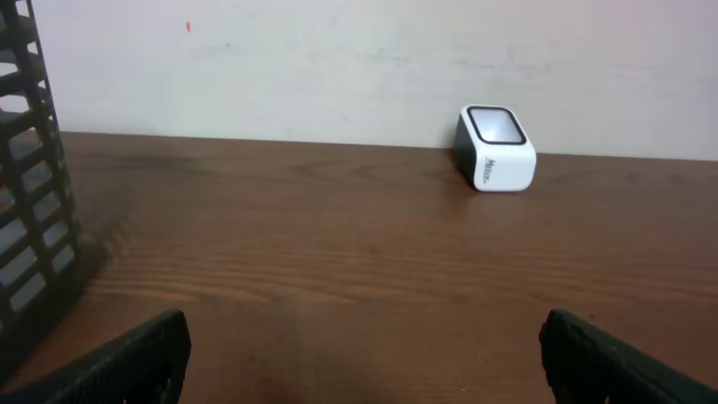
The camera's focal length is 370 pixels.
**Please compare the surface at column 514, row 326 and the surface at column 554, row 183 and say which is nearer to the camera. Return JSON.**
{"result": "surface at column 514, row 326"}

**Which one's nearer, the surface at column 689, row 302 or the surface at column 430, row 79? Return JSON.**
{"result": "surface at column 689, row 302"}

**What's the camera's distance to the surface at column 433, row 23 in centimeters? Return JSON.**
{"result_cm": 52.0}

